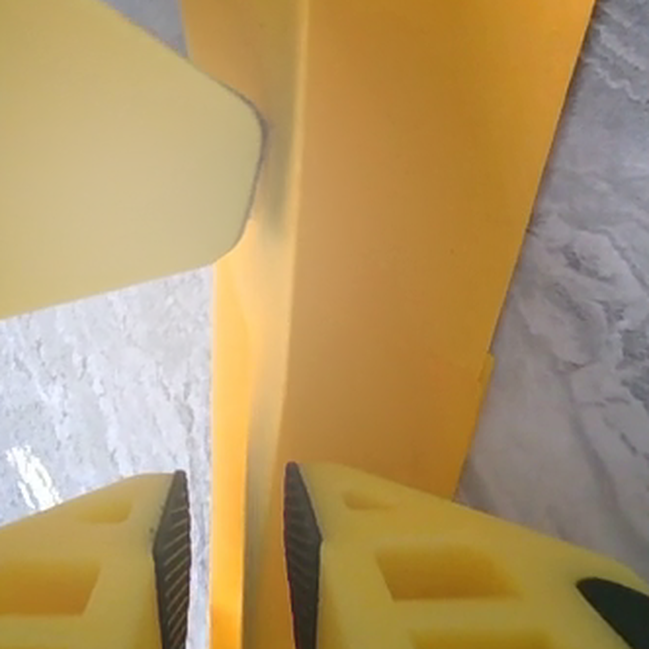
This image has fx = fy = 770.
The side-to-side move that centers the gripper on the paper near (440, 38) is 0.028 meters right.
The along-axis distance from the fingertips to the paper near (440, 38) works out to 0.035 meters.
